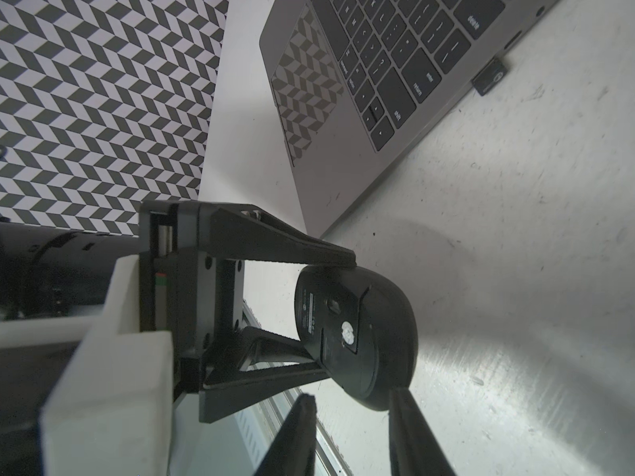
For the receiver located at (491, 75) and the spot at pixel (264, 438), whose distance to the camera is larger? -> spot at pixel (264, 438)
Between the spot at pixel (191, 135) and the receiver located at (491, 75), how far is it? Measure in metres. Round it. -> 0.57
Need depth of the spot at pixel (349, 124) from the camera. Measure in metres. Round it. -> 0.21
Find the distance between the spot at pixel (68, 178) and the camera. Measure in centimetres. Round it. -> 50
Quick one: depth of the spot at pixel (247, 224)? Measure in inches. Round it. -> 5
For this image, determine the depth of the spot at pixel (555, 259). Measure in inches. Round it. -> 4
